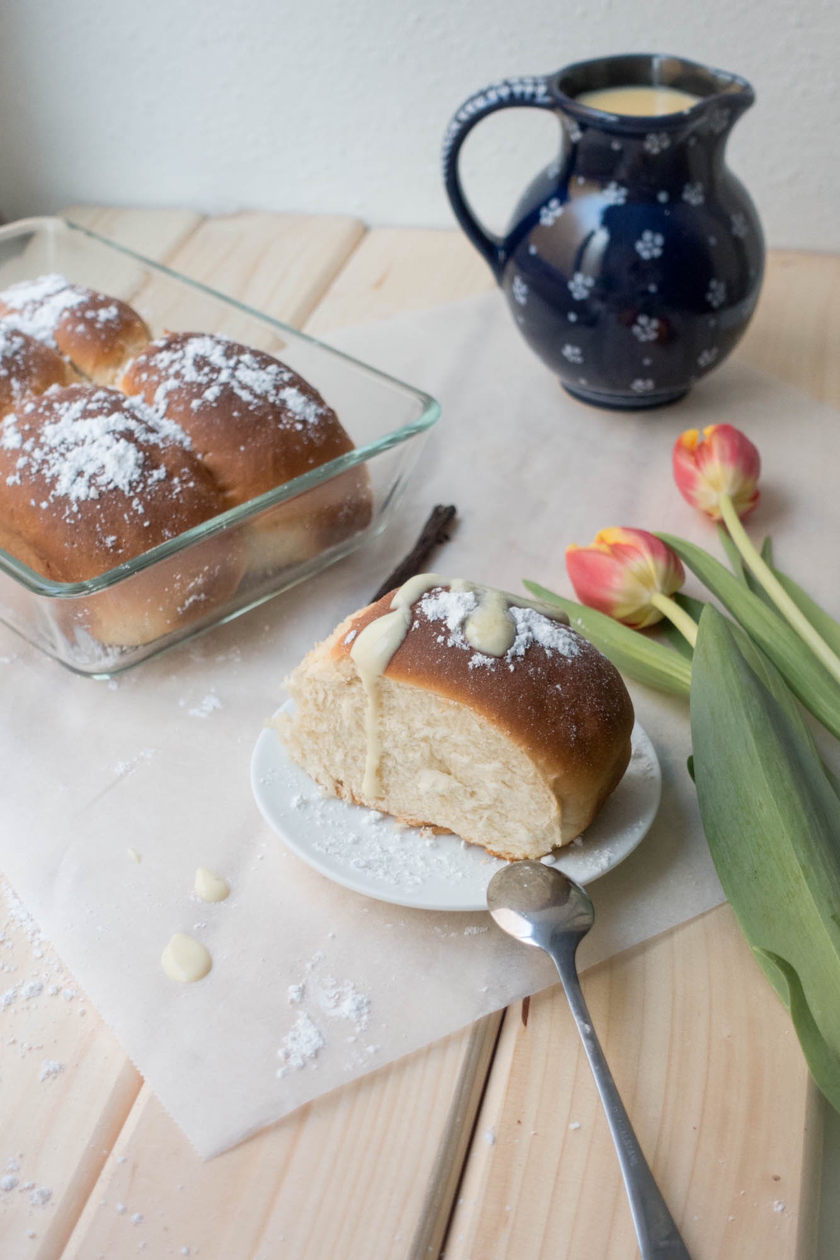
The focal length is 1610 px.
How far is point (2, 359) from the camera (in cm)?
70.2
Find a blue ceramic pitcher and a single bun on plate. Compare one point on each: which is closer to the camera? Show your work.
Blue ceramic pitcher: pixel (624, 232), depth ≈ 69.2 cm
Single bun on plate: pixel (464, 715), depth ≈ 52.0 cm
Depths: 52.0 < 69.2
Answer: single bun on plate
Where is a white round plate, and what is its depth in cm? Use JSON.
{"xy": [421, 852], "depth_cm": 53.6}
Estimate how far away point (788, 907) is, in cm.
48.5
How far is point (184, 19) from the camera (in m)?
0.970
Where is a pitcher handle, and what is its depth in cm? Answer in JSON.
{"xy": [462, 130], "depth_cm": 71.7}
